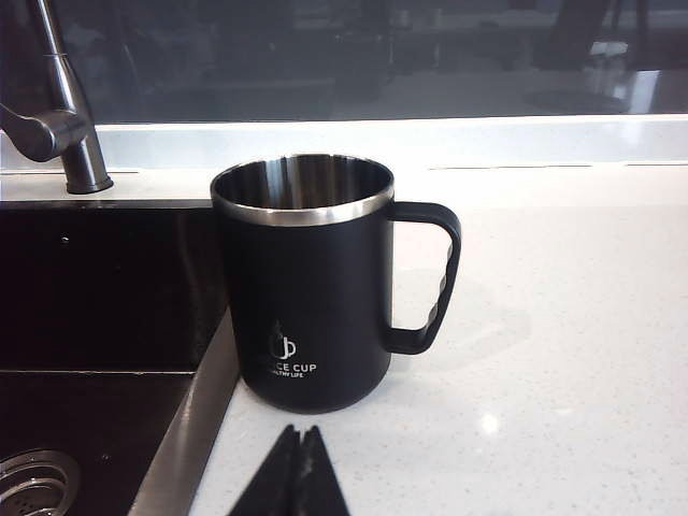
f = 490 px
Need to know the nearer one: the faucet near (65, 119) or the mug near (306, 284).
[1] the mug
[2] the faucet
1
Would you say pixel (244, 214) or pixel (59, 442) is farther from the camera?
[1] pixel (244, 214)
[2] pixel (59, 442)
2
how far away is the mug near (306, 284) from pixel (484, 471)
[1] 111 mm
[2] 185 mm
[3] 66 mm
1
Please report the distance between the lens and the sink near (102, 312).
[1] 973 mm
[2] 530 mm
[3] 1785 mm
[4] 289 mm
2
